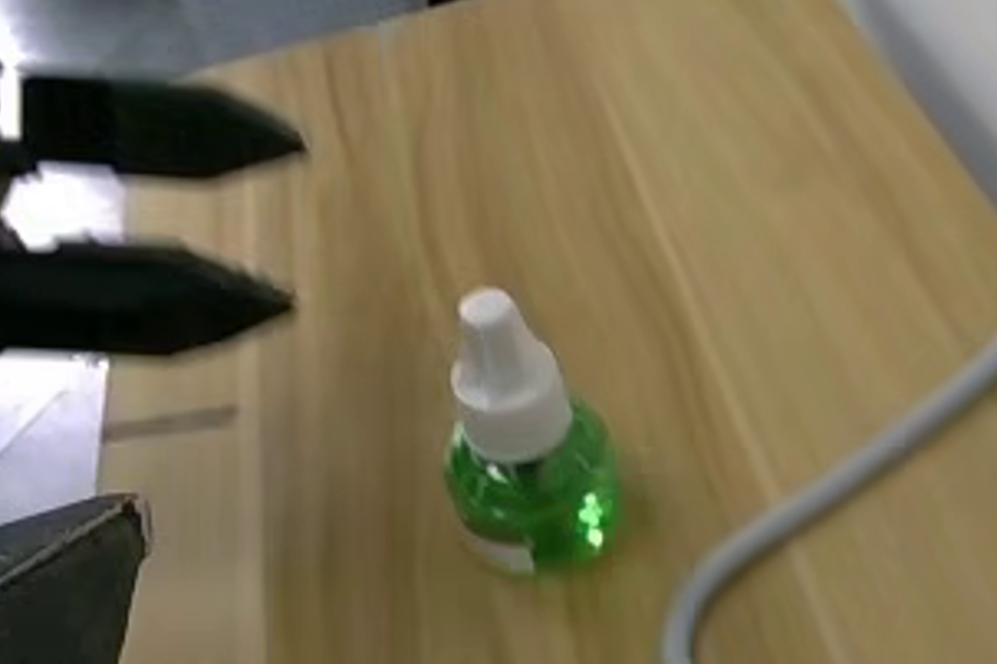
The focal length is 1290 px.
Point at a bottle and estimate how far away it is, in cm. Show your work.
Position in the image: (531, 458)
Edge pixels: (455, 430), (603, 430)
Size in the image = 603 - 455 = 148 px
True size ~ 4.0 cm
Distance = focal length * true size / size in the image = 1290 * 4.0 / 148 = 34.9 cm
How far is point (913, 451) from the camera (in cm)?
33.9
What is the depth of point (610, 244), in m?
0.437
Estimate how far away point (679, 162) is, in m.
0.460
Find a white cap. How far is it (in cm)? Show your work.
Position in the image: (508, 386)
Edge pixels: (483, 289), (526, 458)
Size in the image = sqrt((526 - 483)**2 + (458 - 289)**2) = 174 px
True size ~ 4.4 cm
Distance = focal length * true size / size in the image = 1290 * 4.4 / 174 = 32.6 cm
